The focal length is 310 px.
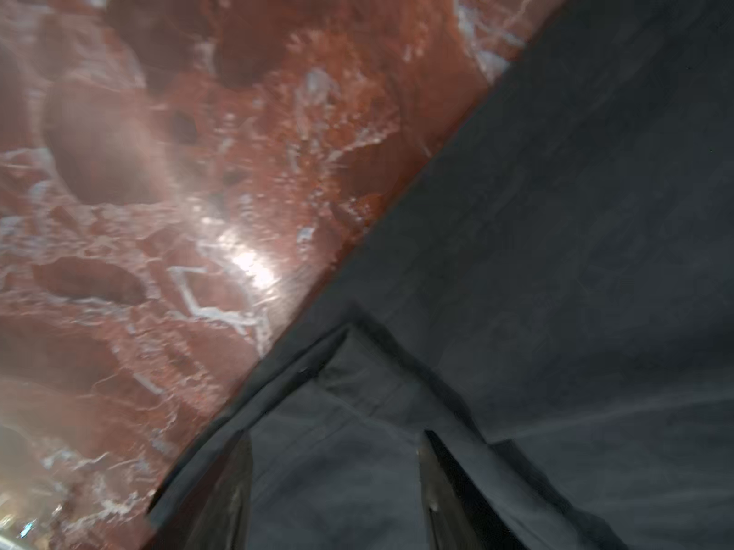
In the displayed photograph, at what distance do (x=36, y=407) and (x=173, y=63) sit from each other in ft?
0.48

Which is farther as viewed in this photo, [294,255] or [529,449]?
[529,449]

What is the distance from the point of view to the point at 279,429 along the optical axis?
120mm

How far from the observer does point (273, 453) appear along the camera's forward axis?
0.12m

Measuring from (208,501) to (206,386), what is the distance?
0.199 ft

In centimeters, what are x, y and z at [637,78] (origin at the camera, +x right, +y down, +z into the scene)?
(6.4, -4.4, 8.0)

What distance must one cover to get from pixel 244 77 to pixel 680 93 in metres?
0.11

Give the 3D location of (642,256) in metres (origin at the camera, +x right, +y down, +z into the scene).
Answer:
(0.077, -0.005, 0.094)

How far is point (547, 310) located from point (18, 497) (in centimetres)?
25.9

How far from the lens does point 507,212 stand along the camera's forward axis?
91 millimetres

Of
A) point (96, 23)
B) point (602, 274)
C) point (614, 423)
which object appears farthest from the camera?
point (614, 423)

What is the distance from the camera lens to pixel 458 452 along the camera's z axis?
12.3 centimetres

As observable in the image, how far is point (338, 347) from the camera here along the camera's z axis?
10.6cm

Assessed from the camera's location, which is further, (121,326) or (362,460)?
(362,460)

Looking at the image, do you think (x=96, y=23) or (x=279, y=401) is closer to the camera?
(x=96, y=23)

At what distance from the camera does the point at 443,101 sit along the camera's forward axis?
0.08 metres

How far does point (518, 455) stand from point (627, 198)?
93mm

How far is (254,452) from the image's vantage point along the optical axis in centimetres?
12.5

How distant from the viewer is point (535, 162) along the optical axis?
0.09 m

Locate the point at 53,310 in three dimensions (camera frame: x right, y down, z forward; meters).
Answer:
(-0.115, 0.012, 0.102)

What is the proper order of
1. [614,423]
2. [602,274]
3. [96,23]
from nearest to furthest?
[96,23] < [602,274] < [614,423]

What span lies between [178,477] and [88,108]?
0.14 metres

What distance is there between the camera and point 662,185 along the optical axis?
0.09 metres
